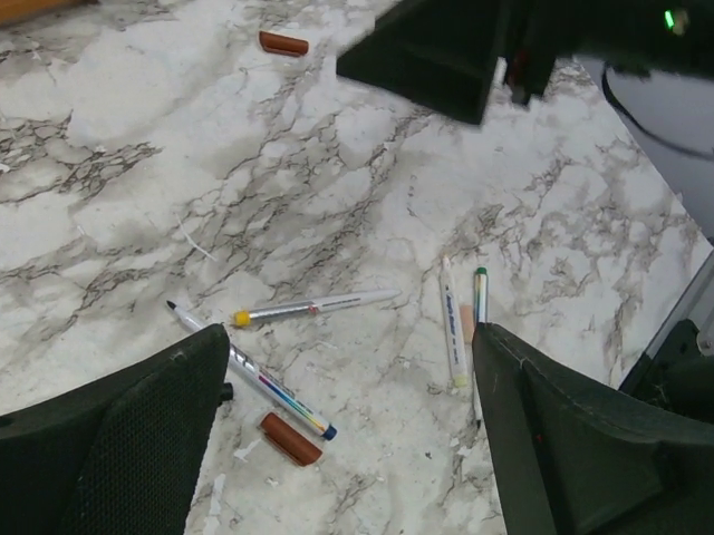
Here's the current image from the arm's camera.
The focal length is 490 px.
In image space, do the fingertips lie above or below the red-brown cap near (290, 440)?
above
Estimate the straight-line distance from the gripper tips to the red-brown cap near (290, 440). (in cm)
17.5 centimetres
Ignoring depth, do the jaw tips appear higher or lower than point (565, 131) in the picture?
lower
